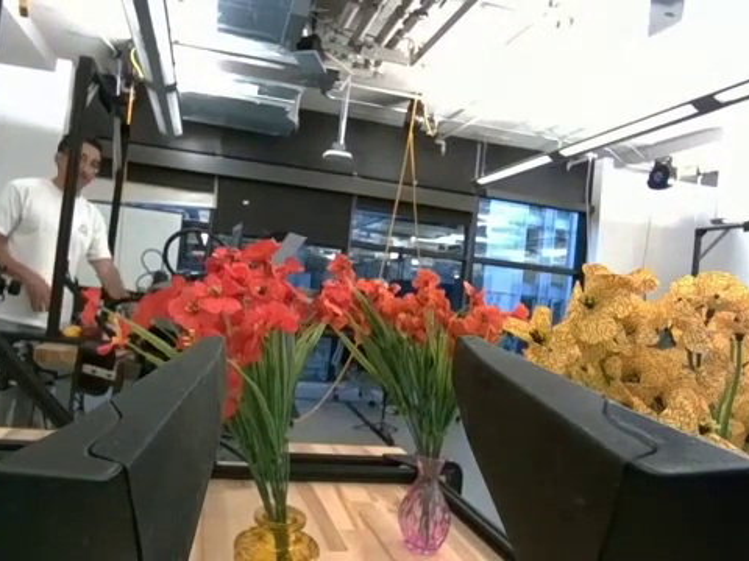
**Question:** how far sideways is the yellow vase from the tool tip
Write numbers in words.
**Answer:** Left four centimetres

**Question:** the depth at the yellow vase? Write numbers in words.
**Answer:** Forty-two centimetres

**Question:** How far should the fingers shift up or down, in the wrist frame, to be in line with the yellow vase? Write numbers in words.
**Answer:** Down twenty-nine centimetres

